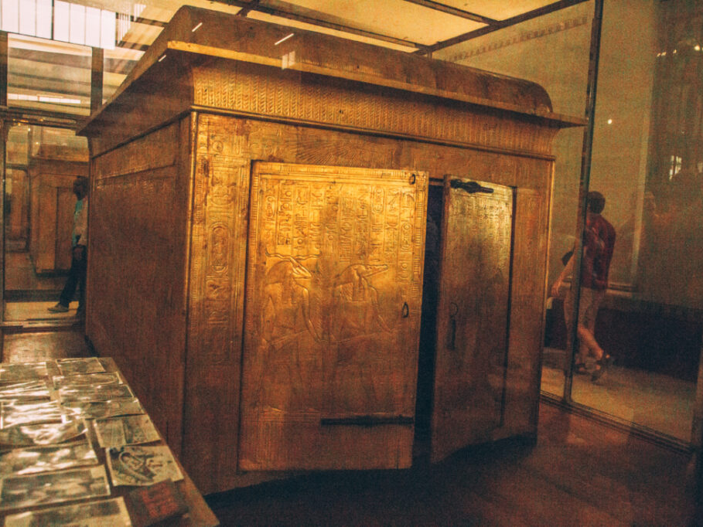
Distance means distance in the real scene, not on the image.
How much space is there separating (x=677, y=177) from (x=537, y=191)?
1138 millimetres

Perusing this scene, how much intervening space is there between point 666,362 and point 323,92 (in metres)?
3.39

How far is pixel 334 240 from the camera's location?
10.6ft

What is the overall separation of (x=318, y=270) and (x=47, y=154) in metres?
4.73

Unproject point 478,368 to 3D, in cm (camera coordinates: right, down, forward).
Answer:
(85, 70, 388)

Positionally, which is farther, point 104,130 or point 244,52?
point 104,130

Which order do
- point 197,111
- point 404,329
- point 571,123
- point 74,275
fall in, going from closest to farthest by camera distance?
point 197,111 < point 404,329 < point 571,123 < point 74,275

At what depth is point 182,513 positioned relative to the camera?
1594mm

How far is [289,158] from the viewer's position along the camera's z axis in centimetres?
314

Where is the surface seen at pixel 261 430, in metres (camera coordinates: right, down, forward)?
(-0.49, 0.92, 3.17)

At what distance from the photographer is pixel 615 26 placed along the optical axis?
4.62 metres

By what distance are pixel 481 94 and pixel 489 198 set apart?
0.68 meters

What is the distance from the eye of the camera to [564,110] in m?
4.99

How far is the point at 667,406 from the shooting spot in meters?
4.61

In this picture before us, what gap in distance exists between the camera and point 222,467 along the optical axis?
3.11 m

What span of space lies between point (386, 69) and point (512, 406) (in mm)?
2463

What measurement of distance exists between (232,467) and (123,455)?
145 centimetres

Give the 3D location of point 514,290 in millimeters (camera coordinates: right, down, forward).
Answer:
(1142, 192, 4046)

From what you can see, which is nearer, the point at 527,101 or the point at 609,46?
the point at 527,101

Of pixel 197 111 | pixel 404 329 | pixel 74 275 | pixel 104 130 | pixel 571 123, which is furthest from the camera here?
pixel 74 275

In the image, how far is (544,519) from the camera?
3.19 meters

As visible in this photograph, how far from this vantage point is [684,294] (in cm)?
436

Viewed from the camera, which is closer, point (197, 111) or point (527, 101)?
point (197, 111)
